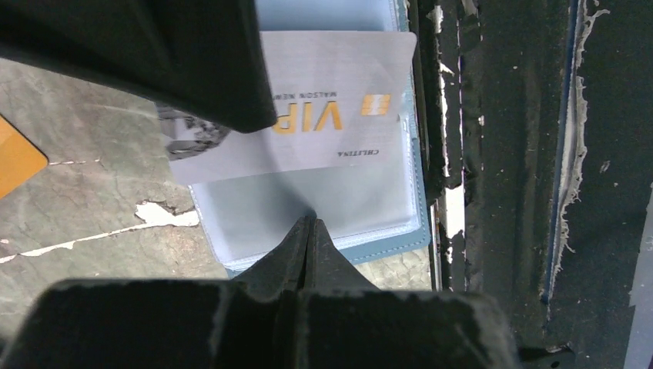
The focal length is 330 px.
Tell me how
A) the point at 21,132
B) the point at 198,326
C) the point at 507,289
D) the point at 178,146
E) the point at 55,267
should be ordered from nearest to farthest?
the point at 198,326
the point at 178,146
the point at 21,132
the point at 55,267
the point at 507,289

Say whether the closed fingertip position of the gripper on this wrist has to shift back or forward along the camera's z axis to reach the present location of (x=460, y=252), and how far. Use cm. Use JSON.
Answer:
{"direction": "forward", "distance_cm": 3.6}

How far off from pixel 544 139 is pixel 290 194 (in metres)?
0.129

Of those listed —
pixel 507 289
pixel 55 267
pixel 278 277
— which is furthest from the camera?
pixel 507 289

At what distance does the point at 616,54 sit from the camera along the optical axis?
0.149 m

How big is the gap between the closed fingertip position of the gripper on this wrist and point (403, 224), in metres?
0.046

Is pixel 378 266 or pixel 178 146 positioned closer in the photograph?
pixel 178 146

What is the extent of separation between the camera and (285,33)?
0.359ft

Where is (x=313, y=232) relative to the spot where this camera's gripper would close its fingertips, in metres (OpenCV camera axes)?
(0.001, -0.001, -0.027)

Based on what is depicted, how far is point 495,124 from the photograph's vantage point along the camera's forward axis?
0.158m

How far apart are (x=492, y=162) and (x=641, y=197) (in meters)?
0.095

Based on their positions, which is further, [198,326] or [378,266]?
[378,266]

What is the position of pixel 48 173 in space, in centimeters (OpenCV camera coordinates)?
(-11.7, -0.6, 13.9)

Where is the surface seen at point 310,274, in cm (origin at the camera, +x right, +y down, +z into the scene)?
(-0.4, 2.2, 8.5)

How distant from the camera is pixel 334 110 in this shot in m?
0.124

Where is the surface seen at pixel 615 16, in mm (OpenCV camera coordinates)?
(125, -74, 142)

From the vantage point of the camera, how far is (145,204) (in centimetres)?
15.0

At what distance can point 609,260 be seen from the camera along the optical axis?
0.197 meters

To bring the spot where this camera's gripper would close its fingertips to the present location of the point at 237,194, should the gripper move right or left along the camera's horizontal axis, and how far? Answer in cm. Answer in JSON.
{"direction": "left", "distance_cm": 3.3}

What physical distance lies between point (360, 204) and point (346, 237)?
19mm

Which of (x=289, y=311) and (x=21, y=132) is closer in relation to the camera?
(x=289, y=311)

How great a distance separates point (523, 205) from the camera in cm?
17.9

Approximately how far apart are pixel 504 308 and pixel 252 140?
187mm

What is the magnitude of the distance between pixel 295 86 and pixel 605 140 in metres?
0.159

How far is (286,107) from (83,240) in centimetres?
11.6

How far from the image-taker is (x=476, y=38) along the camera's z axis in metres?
0.142

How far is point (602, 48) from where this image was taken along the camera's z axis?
147 millimetres
